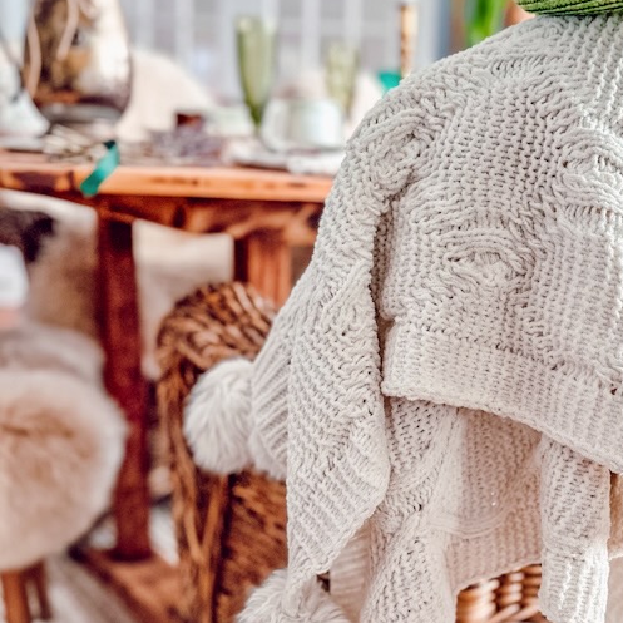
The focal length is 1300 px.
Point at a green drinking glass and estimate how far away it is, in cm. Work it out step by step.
Location: (256, 63)
Edges: (255, 15), (260, 136)
Size in the image = √((260 − 255)² + (136 − 15)²) = 121 px
True size ≈ 16.4 cm
Depth = focal length × true size ÷ size in the image = 1300 × 16.4 ÷ 121 = 176.2 cm
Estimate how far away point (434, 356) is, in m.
0.934
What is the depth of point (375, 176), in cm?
94.6
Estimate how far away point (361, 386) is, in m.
0.945
